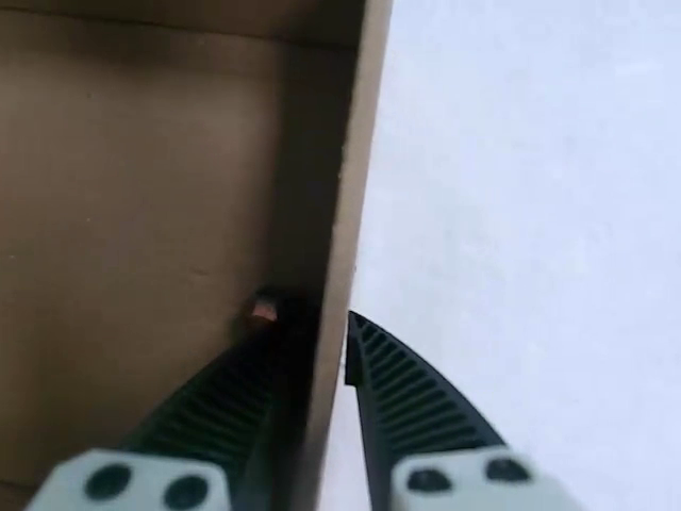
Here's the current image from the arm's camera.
The point at (548, 29) is how far from the camera? Report lengths in cm. 13.7 centimetres, roughly.
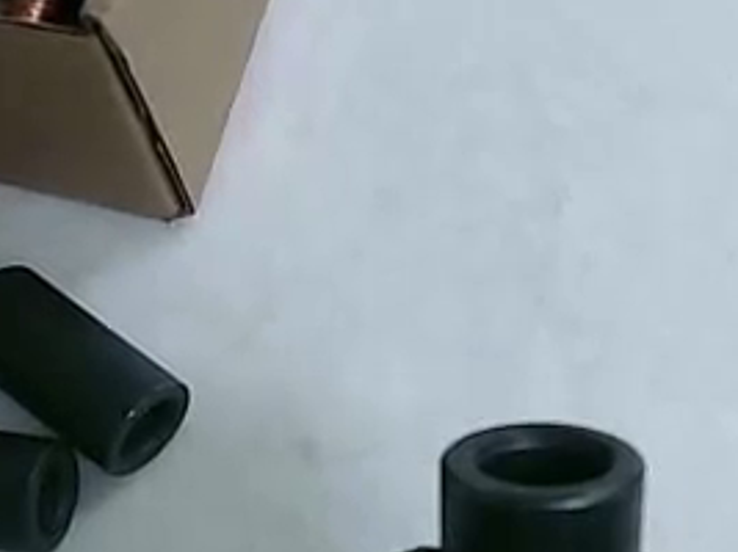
The point at (286, 396) is how far from the camera? Report lengths in cm. 21.2 centimetres, roughly.
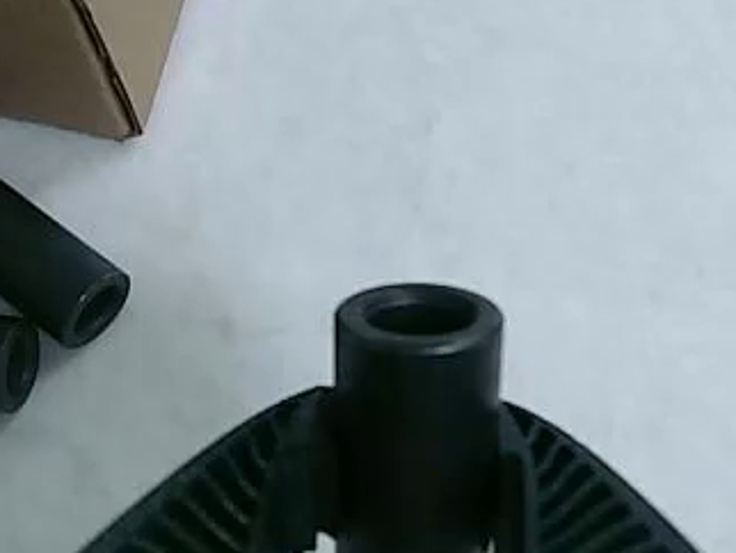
The black sleeve at pixel (419, 439) is how far from the camera? Report lengths in cm. 11.8 centimetres, roughly.
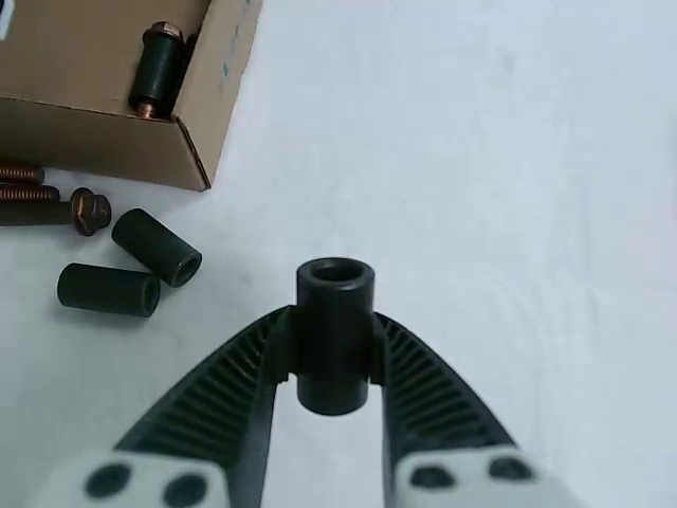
The black sleeve at pixel (334, 344) is how far from the camera? Report lengths in cm. 12.0 centimetres, roughly.
